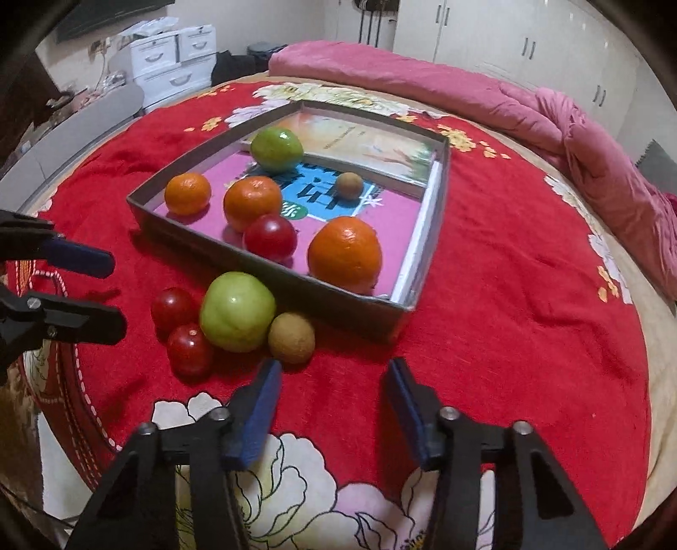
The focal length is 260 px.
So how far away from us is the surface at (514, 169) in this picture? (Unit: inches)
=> 11.2 in.
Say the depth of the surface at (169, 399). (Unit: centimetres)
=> 11.0 cm.
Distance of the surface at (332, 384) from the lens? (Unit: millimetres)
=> 124 mm.
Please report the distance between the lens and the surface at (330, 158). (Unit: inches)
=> 8.8 in.
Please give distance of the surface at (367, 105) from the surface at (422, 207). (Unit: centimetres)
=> 31.4 cm.
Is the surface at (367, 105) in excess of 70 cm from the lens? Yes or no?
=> No.
